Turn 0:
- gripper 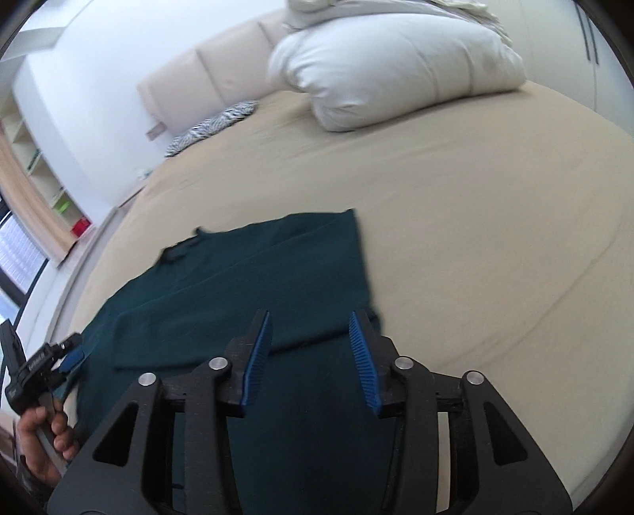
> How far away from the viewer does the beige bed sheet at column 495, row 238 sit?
18.9 centimetres
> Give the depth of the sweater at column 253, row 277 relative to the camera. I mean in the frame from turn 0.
24.5 centimetres
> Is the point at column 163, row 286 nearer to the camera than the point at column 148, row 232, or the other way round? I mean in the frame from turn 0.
the point at column 163, row 286
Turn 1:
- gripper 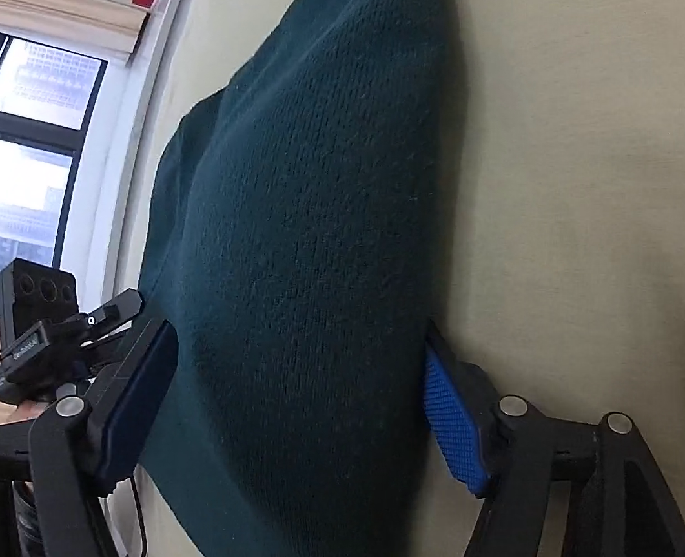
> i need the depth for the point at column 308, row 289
11.6 centimetres
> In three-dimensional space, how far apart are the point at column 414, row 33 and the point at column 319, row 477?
14.6 centimetres
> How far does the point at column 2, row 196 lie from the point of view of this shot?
161.4 centimetres
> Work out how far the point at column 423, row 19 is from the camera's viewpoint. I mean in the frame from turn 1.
11.4 centimetres
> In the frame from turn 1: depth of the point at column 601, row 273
8.1 centimetres
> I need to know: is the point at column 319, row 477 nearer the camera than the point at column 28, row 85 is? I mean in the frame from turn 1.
yes
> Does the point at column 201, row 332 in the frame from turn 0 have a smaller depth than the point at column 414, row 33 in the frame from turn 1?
no
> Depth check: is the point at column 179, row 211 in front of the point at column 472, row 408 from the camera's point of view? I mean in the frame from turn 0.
no
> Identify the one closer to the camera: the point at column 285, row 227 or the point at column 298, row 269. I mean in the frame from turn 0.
the point at column 298, row 269
